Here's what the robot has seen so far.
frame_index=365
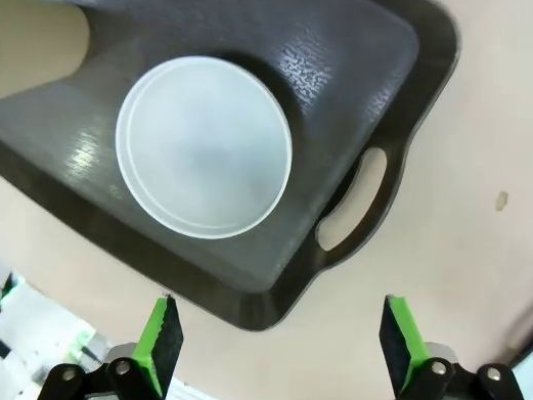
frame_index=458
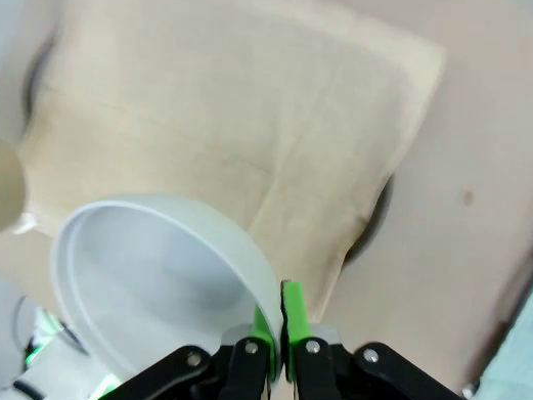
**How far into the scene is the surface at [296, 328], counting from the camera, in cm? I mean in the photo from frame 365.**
32.8

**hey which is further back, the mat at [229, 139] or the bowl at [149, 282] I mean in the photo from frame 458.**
mat

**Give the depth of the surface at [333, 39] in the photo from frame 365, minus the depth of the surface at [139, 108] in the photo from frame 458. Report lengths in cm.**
-14.6

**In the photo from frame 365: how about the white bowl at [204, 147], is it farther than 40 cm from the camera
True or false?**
False

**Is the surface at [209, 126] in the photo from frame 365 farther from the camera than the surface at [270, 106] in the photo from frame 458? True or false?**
False

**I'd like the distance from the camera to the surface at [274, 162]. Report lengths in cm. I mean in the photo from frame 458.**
36.3

